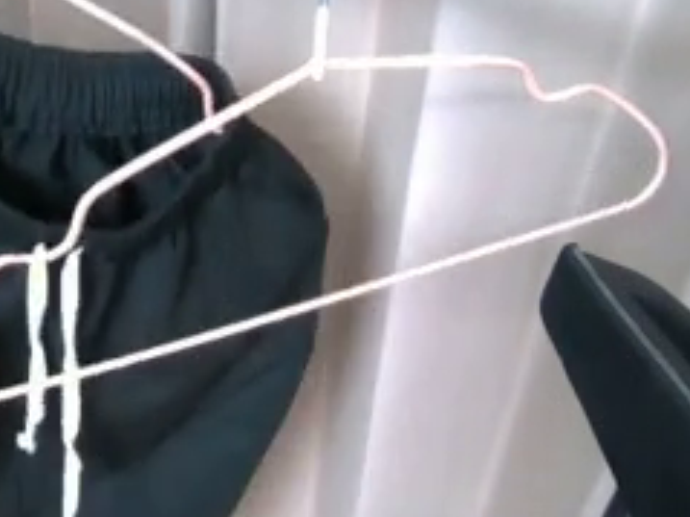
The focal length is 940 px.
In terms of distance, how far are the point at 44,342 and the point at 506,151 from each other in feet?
1.22

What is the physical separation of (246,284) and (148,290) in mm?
63

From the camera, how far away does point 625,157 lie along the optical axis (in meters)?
0.67

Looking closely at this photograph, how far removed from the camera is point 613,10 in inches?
24.77

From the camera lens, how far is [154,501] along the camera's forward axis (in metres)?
0.66

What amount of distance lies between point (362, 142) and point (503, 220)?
12.7cm

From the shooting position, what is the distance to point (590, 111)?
0.67 metres

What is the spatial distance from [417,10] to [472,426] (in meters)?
0.40

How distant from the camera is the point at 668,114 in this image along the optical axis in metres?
0.64

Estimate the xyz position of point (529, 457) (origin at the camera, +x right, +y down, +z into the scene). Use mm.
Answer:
(158, 178, 863)

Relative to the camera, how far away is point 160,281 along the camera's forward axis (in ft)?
1.74

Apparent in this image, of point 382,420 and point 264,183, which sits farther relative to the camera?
point 382,420

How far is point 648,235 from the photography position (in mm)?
686

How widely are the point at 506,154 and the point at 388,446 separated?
332 mm

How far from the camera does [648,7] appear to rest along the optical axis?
0.62m

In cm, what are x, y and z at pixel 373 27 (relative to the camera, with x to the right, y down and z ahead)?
(1.7, -16.9, 71.5)

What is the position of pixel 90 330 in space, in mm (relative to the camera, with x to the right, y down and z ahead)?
(-147, 42, 520)

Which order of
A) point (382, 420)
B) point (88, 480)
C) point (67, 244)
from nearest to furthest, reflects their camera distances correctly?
1. point (67, 244)
2. point (88, 480)
3. point (382, 420)

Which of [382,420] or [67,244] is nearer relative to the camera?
[67,244]

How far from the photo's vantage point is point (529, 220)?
74.2cm

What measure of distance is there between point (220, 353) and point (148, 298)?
7.5 centimetres

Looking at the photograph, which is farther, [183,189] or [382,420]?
[382,420]

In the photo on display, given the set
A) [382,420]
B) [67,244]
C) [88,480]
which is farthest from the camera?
[382,420]
